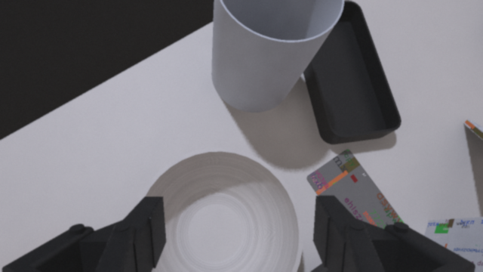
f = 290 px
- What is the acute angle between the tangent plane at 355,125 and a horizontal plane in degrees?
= 0
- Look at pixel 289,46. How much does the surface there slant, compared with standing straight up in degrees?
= 0
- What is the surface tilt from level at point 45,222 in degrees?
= 0
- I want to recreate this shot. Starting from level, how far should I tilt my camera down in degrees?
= 70
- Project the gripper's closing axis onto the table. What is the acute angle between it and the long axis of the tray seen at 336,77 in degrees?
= 80
